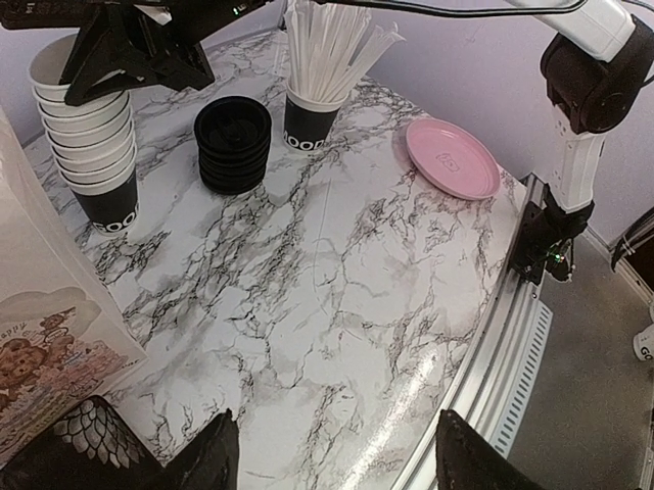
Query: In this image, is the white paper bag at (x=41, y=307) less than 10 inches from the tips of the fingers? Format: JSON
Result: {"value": true}
